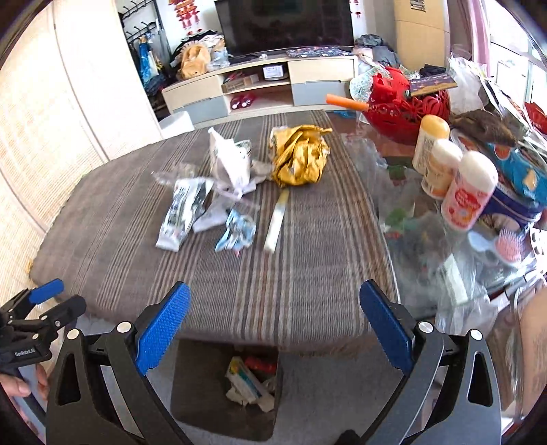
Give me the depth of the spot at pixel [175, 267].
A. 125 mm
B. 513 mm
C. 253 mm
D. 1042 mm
C.
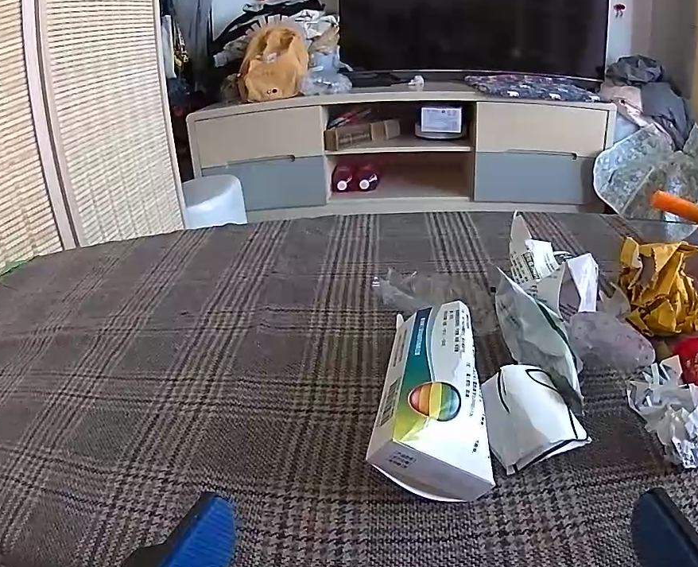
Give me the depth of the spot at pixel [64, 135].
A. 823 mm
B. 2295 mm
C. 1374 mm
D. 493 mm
A.
